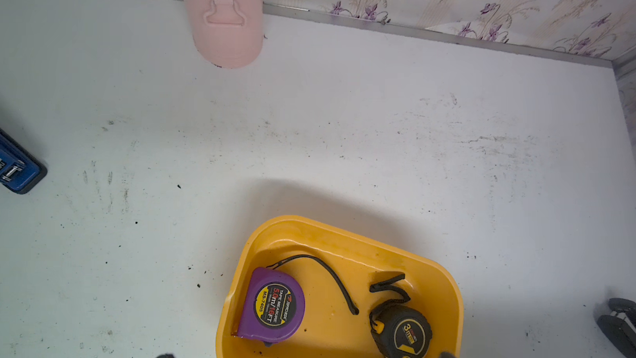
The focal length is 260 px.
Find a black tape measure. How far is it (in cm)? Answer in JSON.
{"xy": [402, 333], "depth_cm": 30.0}
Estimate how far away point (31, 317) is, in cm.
27.0
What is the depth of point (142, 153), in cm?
31.7
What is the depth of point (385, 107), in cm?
39.2
